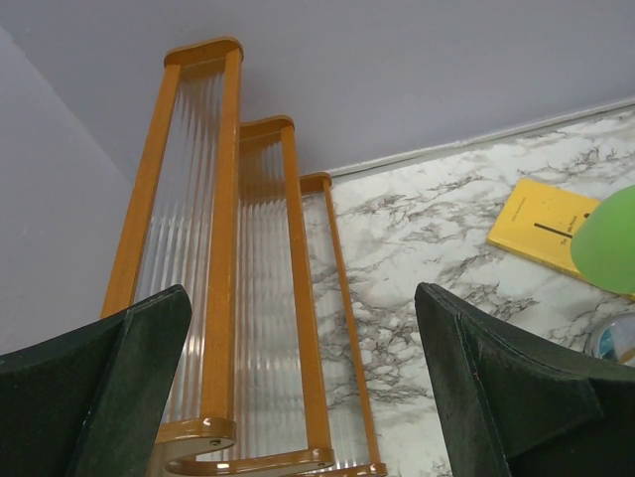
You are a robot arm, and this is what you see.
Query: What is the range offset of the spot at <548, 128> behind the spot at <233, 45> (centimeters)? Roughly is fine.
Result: ~23 cm
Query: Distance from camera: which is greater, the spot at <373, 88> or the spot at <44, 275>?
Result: the spot at <373, 88>
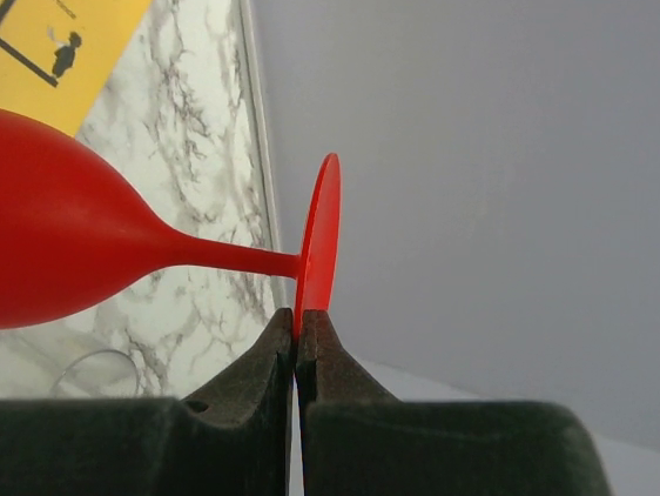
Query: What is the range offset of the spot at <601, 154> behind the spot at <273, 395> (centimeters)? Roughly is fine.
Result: ~37 cm
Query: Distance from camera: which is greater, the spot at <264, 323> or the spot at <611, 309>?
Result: the spot at <264, 323>
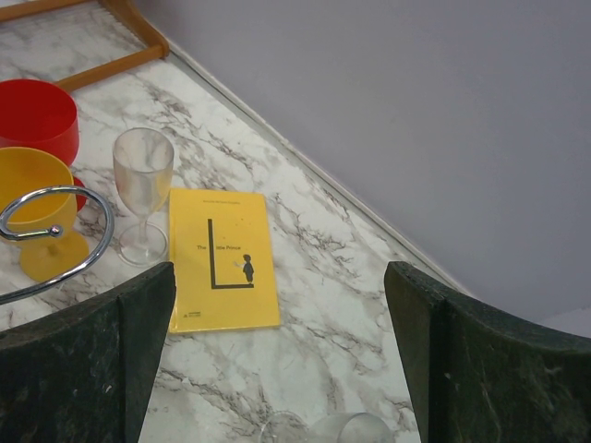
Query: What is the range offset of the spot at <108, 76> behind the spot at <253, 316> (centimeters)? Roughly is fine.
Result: ~11 cm
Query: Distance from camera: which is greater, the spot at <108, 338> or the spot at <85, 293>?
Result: the spot at <85, 293>
